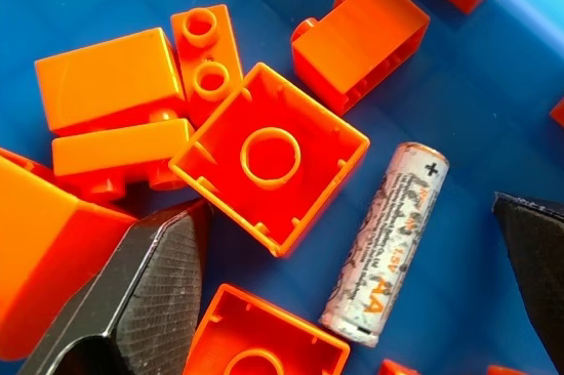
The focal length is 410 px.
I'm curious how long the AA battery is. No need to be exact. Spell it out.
five centimetres

